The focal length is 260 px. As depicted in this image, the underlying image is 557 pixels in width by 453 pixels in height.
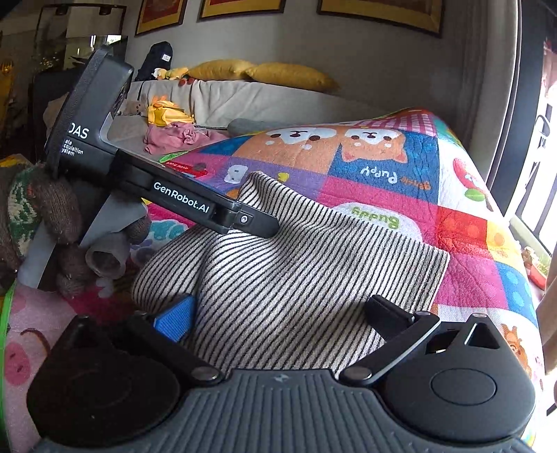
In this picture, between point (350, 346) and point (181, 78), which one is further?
point (181, 78)

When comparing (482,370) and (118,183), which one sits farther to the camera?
(118,183)

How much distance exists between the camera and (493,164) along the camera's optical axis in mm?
493

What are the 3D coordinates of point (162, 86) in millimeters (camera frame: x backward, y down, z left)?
(-1446, -1026, 823)

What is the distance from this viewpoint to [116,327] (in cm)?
7.6

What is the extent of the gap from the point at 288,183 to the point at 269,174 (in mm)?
42

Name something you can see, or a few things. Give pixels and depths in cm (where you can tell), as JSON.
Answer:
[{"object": "pink cloth", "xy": [174, 138], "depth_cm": 85.8}, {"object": "striped garment", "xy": [296, 275]}, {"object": "cartoon quilt", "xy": [383, 164], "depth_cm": 42.4}]

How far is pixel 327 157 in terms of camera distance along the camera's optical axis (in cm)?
45.1

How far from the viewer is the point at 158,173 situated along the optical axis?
127 millimetres

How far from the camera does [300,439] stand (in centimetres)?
3.7

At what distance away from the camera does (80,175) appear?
119 millimetres

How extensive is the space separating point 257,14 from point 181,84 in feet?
2.199

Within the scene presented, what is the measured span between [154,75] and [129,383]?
2.123 metres

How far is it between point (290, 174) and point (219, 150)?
184mm

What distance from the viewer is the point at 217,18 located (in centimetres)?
129.8

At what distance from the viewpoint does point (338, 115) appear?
1064mm

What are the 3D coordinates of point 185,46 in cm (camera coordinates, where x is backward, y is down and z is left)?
(-147.6, -141.6, 72.3)

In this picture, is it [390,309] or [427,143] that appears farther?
[427,143]
